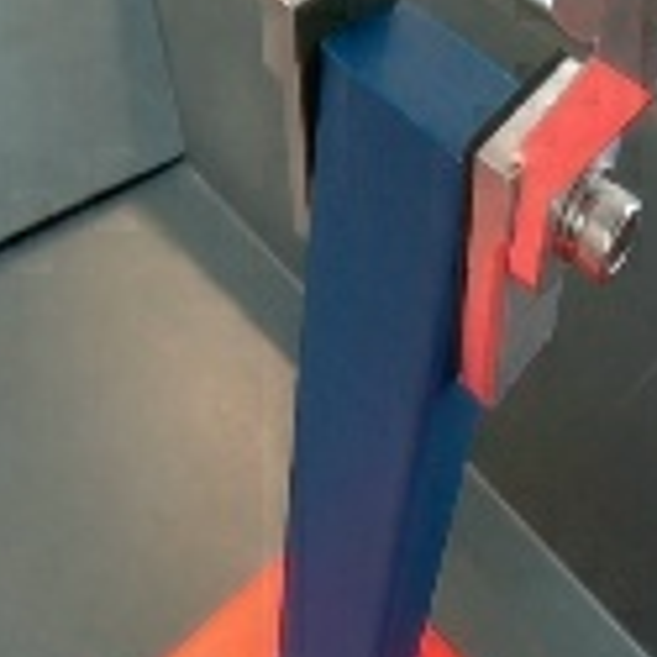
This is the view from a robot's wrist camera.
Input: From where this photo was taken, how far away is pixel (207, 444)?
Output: ~38.2 cm
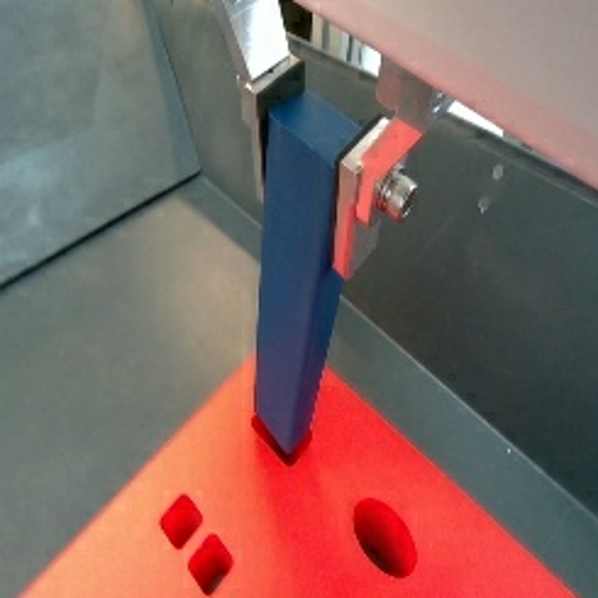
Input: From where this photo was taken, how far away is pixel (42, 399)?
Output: ~29.8 cm
